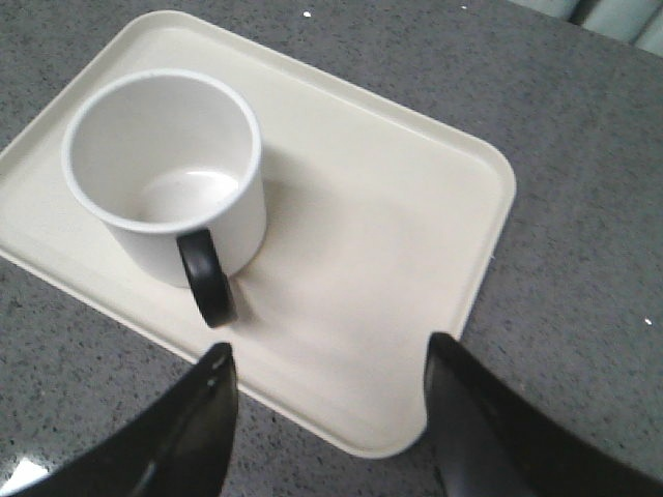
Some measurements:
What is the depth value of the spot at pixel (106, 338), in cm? 29.4 cm
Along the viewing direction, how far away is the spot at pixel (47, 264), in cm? 30.9 cm
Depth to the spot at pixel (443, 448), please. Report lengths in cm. 10.2 cm
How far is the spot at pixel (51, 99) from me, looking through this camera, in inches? 14.4 in
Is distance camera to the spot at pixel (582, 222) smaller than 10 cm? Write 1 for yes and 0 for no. 0
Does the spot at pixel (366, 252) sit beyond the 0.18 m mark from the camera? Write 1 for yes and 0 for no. 1
